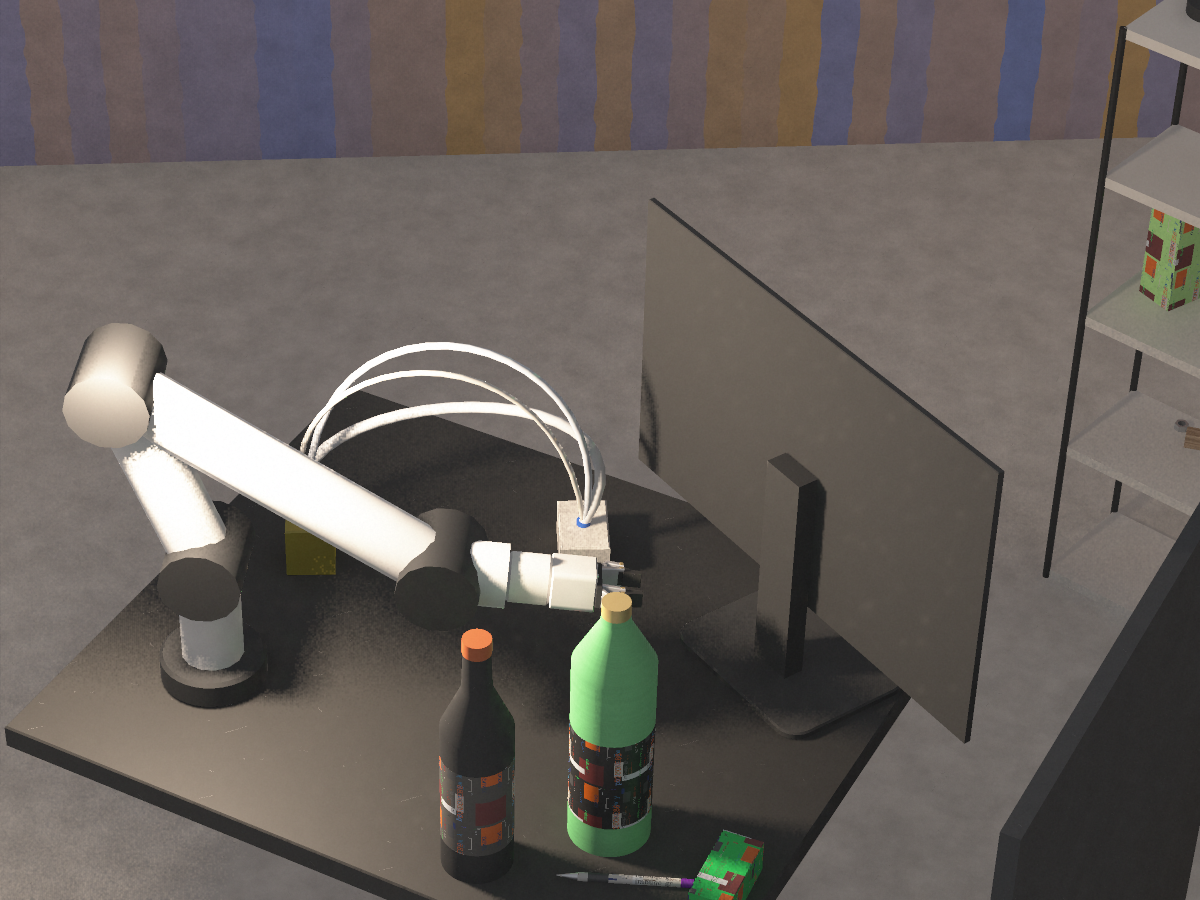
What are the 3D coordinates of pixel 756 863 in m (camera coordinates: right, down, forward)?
(0.160, 0.424, 3.255)

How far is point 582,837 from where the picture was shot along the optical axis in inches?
129.69

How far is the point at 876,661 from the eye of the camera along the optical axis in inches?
133.29

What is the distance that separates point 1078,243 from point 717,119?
0.72 metres

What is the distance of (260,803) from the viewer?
131.83 inches

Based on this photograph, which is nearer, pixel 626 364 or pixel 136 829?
pixel 136 829

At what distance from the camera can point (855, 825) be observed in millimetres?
4584

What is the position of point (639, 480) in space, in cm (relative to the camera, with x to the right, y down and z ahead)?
(6.5, 5.0, 520.8)

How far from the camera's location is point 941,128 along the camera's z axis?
6032mm

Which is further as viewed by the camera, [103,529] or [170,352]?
[170,352]

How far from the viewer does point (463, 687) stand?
3136 millimetres

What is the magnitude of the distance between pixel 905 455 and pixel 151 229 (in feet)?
9.25

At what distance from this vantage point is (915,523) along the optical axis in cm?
323.1

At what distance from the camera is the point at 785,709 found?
3.47 m

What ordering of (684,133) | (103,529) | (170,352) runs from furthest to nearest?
1. (684,133)
2. (170,352)
3. (103,529)

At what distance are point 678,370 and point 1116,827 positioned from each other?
716mm

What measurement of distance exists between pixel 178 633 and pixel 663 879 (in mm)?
632
